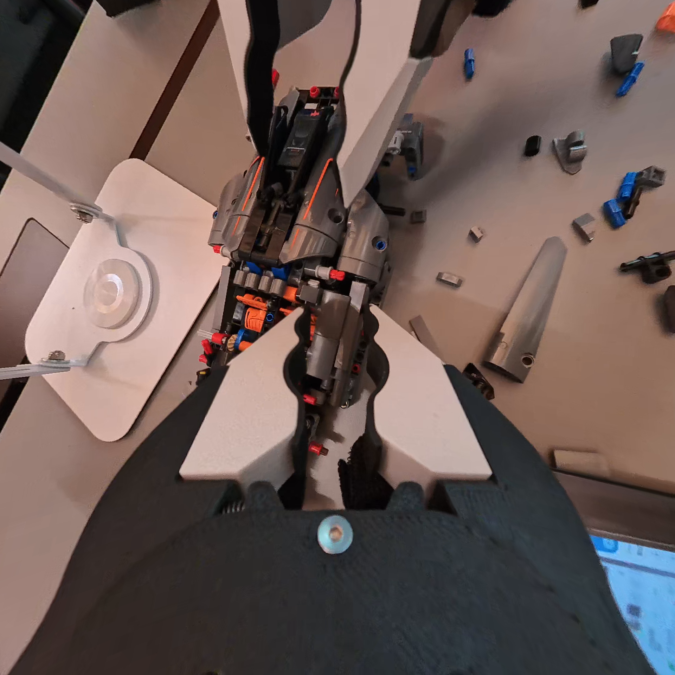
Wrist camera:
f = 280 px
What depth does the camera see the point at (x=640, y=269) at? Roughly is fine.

15cm.

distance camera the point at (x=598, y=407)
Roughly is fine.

16cm.

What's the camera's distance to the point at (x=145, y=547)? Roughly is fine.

5cm.

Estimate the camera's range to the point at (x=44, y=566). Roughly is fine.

26cm.

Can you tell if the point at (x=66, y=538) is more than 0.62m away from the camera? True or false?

False.

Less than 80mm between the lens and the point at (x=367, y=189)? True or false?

False.

